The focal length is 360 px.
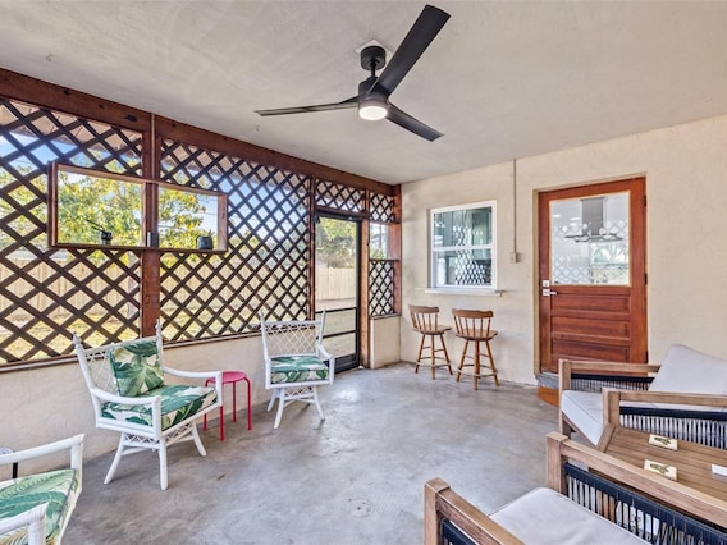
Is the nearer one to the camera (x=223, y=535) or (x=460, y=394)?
(x=223, y=535)

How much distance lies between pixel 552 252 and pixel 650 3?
242 cm

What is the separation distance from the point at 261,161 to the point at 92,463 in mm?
2607

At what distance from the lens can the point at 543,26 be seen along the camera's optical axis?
1.71 meters

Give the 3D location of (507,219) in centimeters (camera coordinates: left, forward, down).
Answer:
(-155, 387, -57)

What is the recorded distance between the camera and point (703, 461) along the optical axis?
1.33 m

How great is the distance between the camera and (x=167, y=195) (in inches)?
109

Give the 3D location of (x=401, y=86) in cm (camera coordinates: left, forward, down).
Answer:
(-24, 226, -117)

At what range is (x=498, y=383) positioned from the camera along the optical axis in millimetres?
3744

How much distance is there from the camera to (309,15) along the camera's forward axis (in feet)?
5.34

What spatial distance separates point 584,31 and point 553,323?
8.81 ft

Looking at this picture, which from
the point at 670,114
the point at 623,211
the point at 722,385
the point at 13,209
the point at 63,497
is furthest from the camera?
the point at 623,211

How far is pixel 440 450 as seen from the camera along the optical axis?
2367mm

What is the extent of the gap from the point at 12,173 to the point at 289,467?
2.39 m

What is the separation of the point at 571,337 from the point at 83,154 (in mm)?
4306

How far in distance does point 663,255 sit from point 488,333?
1610mm

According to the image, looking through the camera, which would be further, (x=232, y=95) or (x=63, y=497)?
(x=232, y=95)

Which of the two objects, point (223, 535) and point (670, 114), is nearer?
point (223, 535)

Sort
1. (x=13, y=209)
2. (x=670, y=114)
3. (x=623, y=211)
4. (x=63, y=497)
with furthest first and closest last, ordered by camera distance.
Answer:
(x=623, y=211) → (x=670, y=114) → (x=13, y=209) → (x=63, y=497)

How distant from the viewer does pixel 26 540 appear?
1.07 m

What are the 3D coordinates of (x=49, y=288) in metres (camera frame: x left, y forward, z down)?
(1.94, 2.22, 0.10)

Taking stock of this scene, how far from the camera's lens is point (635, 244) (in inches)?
124

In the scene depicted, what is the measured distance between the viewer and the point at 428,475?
2076 mm
